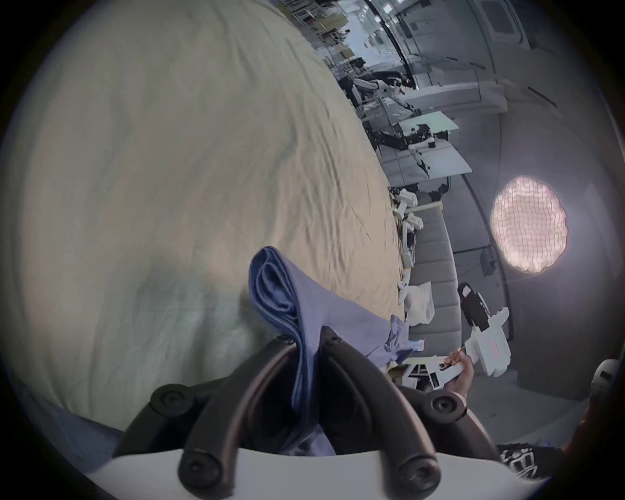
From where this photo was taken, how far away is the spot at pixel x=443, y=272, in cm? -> Maybe 102.9 centimeters.
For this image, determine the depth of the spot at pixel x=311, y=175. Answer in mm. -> Estimated at 303 millimeters.
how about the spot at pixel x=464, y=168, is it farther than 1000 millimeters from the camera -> Yes.
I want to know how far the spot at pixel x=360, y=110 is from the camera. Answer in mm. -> Somewhere near 3335 millimeters.
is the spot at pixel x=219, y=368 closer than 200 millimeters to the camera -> Yes.
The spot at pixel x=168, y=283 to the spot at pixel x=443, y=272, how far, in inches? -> About 53.1 inches.
